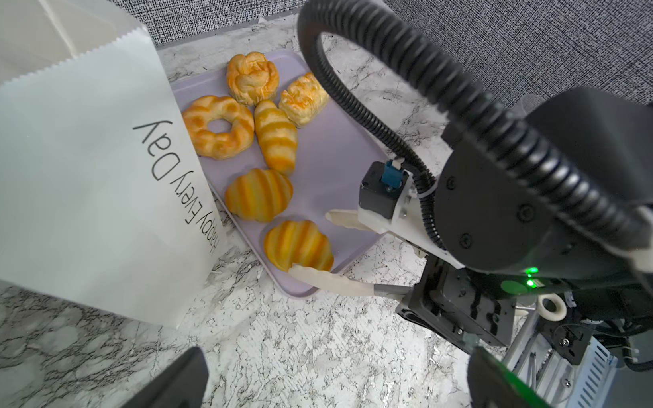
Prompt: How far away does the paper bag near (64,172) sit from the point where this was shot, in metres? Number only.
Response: 0.117

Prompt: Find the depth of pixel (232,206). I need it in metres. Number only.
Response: 0.359

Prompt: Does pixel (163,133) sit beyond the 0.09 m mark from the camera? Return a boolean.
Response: true

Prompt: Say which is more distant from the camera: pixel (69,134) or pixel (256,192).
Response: pixel (256,192)

